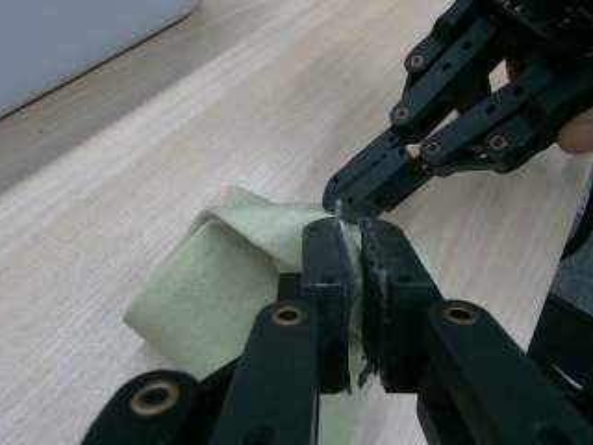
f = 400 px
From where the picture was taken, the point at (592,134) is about 129 millimeters away.
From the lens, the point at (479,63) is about 151 millimeters away.
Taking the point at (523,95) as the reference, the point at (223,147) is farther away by 65 millimeters.
